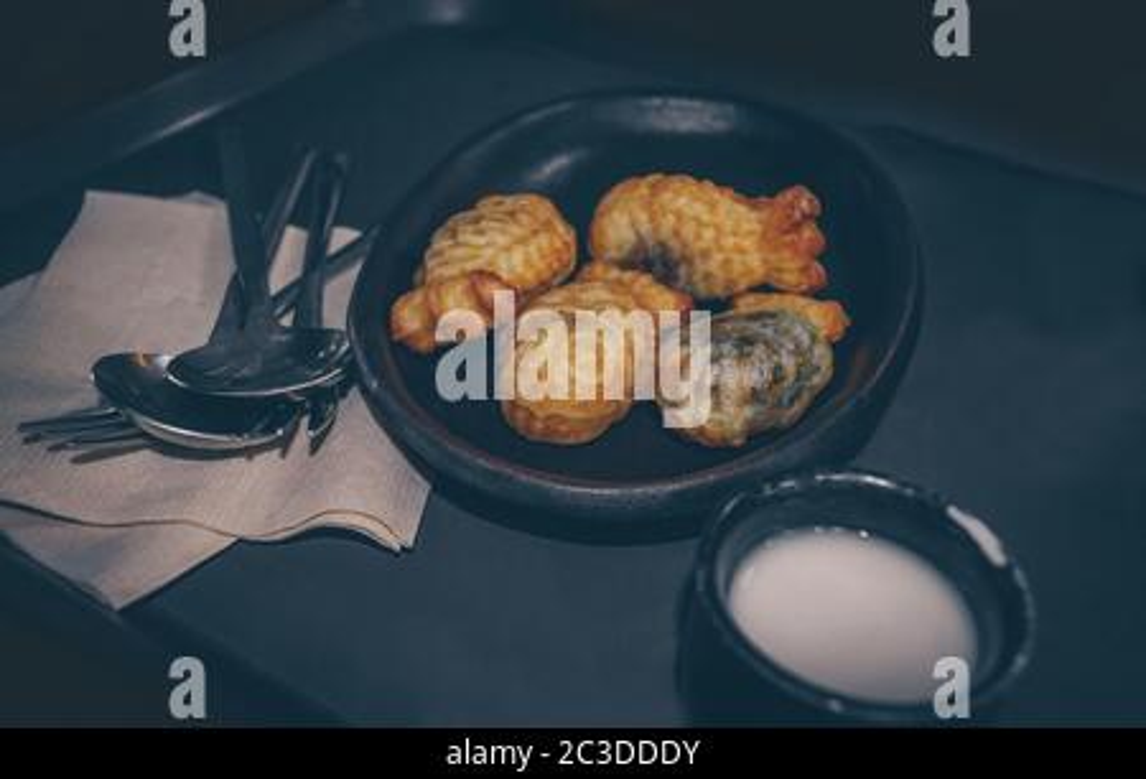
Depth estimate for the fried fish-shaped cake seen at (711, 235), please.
about 67.0 centimeters

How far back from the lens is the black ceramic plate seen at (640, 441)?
about 61.3 centimeters

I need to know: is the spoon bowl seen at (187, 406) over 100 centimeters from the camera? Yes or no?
no

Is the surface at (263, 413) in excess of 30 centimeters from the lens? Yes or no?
yes

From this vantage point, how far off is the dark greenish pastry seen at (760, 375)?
about 59.7 centimeters

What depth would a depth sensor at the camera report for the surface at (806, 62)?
about 82.7 centimeters

